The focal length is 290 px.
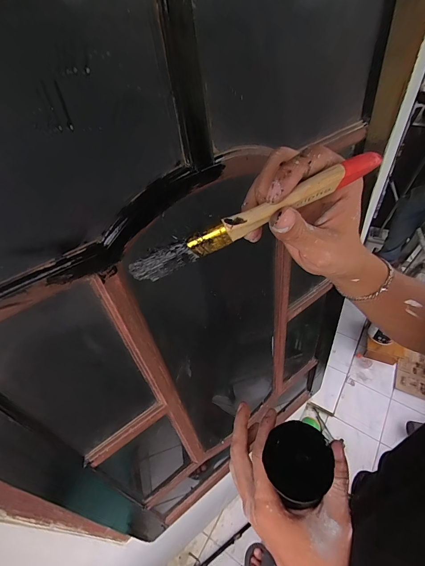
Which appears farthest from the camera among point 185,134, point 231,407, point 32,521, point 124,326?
point 231,407

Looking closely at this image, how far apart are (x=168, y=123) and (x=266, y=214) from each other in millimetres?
146

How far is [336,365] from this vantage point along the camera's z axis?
1998mm

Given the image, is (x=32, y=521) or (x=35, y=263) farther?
(x=32, y=521)

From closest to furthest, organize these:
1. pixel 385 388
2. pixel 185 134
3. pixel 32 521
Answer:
pixel 185 134 < pixel 32 521 < pixel 385 388

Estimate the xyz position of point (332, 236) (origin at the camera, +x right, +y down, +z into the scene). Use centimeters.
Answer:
(8.8, -3.4, 21.6)

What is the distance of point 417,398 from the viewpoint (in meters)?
1.795

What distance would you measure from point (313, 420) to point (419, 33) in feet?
5.881

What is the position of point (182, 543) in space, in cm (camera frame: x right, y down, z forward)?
(-15.1, 130.8, 147.9)

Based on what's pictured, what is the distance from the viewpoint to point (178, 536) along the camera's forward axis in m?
1.482

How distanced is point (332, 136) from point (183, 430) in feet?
1.846

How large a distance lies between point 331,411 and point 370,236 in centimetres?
132.5

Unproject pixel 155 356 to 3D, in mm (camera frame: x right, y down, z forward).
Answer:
(-79, 102, 412)

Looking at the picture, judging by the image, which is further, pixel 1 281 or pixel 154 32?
pixel 1 281

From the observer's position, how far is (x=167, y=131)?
0.885ft

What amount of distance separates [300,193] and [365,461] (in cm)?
198.0

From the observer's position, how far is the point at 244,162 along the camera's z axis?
325 mm

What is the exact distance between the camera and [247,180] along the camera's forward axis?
333 mm

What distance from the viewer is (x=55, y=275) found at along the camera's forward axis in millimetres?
267

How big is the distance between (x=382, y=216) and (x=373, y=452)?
157.4 cm

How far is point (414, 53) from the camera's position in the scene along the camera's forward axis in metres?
0.591

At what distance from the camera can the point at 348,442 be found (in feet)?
5.652

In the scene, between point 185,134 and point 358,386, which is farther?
point 358,386
